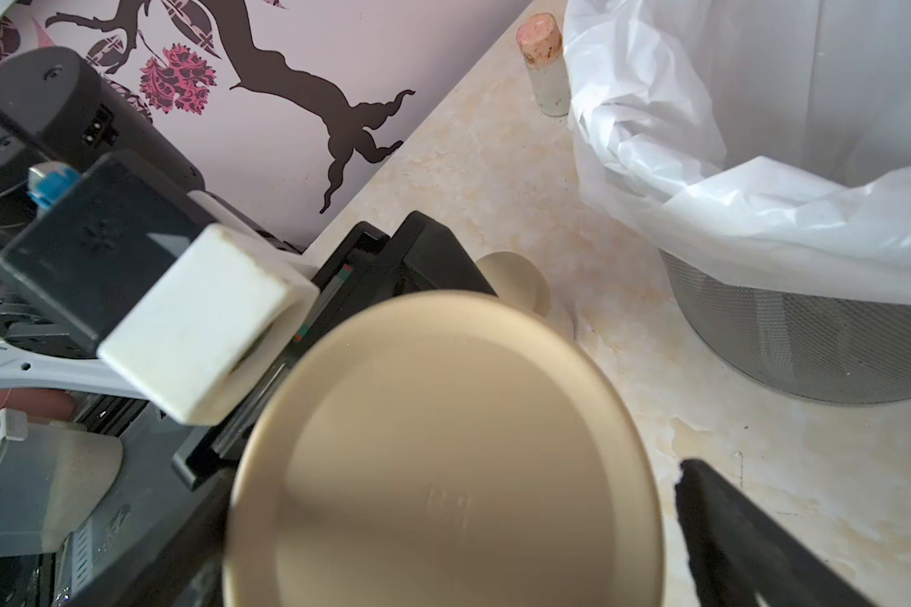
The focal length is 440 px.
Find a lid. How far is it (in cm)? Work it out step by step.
Position in the image: (445, 510)
Opposite edges: (239, 469), (650, 469)
Apparent size = 650 − 239 = 411 px
True size ≈ 7.9 cm
Distance = focal length × true size ÷ apparent size = 440 × 7.9 ÷ 411 = 8.5 cm
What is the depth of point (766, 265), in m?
0.16
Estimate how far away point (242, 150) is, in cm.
65.4
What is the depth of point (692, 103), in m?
0.20
